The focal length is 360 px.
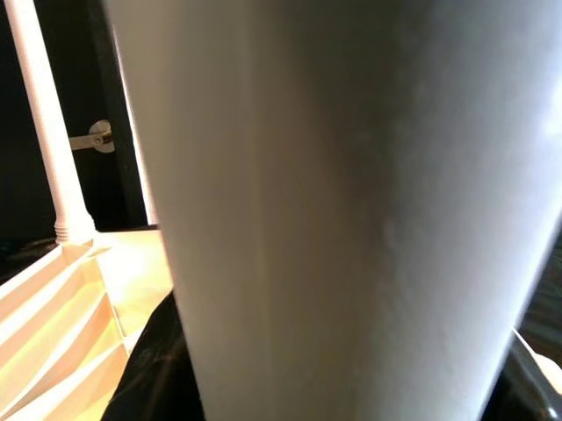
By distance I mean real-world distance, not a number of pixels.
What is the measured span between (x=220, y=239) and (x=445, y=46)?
0.04m

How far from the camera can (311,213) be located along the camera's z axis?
0.05 meters

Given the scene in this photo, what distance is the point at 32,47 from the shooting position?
407 millimetres

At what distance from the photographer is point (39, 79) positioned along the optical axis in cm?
41.8

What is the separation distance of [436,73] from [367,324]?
37 millimetres

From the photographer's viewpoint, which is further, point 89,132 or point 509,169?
point 89,132

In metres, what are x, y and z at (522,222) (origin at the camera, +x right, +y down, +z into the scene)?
(0.036, 0.003, 0.053)

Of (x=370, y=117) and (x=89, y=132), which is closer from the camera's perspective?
(x=370, y=117)

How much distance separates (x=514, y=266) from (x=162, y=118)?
0.06 m

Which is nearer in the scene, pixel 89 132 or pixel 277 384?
pixel 277 384

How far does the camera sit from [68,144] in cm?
45.0

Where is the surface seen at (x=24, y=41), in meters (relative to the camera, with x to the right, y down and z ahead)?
(-0.292, -0.184, 0.400)

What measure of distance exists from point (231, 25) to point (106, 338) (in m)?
0.33

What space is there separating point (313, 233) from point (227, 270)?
0.01 metres

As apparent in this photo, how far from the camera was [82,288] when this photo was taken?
1.269 feet

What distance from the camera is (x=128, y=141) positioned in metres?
0.56

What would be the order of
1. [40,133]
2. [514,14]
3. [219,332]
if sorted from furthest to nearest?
[40,133], [219,332], [514,14]

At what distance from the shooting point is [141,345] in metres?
0.07

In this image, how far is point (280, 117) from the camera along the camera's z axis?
1.75 inches

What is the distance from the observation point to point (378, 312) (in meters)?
0.06

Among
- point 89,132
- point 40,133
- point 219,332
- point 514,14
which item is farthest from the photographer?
point 89,132

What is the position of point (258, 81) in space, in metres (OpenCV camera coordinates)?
(-0.003, -0.015, 0.043)
